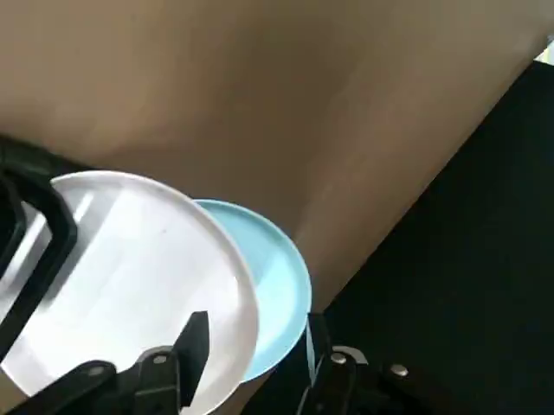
please estimate depth for the point at (488, 136) 62.7 centimeters.
Depth reading at the point at (382, 403)? 9.5 centimeters.
How far is the point at (499, 173) from me, looking through this camera? 60.6 centimeters.
Does the camera see the point at (284, 263) from a shorter distance than the point at (163, 339)? (Y/N) N.
